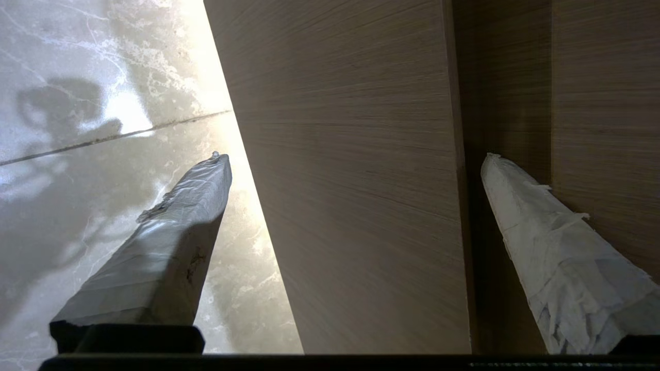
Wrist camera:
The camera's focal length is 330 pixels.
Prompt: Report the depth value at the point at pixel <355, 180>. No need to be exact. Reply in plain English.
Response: The picture puts the point at pixel <355, 180> at a depth of 18 centimeters.

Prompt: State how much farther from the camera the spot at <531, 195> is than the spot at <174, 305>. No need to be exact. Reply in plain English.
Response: Seen from the camera, the spot at <531, 195> lies further off than the spot at <174, 305> by about 2 centimeters.

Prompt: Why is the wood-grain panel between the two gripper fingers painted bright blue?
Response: The panel isn't bright blue; it's brown.

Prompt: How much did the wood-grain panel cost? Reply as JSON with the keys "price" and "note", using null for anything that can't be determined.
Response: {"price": null, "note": "The panel's cost can't be told from the photo."}

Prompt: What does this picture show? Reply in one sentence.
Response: A close-up view from a gripper shows its two tape-wrapped fingers on either side of a brown wood-grain panel, with a pale, marbled stone-like surface and shadows on the left.

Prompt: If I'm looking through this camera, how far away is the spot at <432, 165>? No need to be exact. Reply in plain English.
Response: From where the picture was taken, the spot at <432, 165> is about 13 centimeters away.

